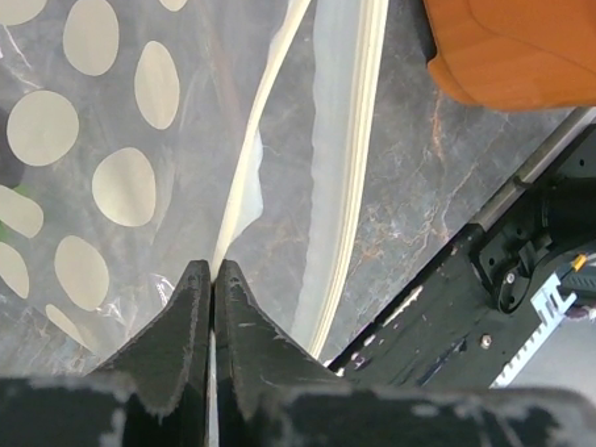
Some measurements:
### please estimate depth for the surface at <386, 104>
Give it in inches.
roughly 16.9 in

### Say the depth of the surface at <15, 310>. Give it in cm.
roughly 29.8 cm

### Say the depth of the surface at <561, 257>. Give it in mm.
roughly 511 mm

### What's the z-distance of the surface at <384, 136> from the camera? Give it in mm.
roughly 431 mm

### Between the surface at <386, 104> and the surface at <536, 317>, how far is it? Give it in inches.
roughly 9.3 in

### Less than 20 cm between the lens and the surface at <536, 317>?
no

